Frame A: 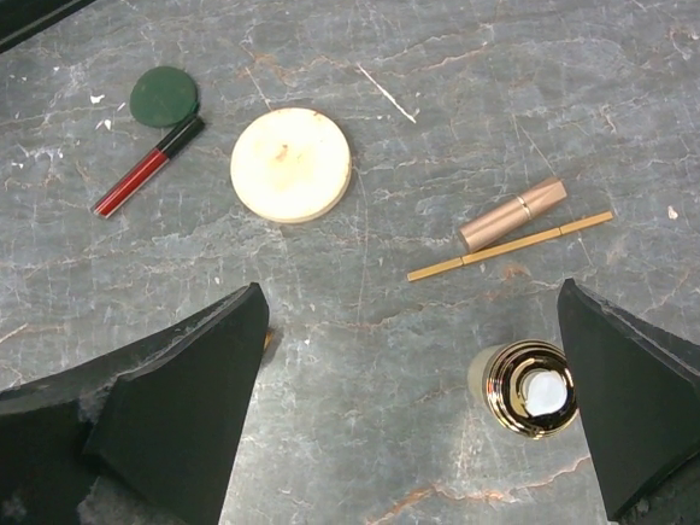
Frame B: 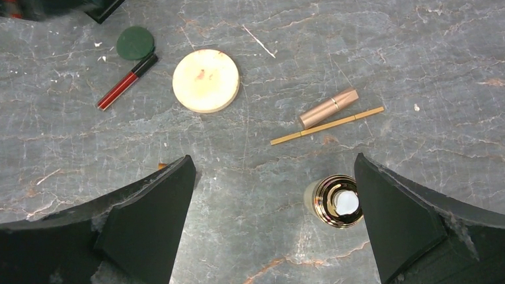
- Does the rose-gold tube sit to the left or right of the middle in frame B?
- Right.
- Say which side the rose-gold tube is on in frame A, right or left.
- Right.
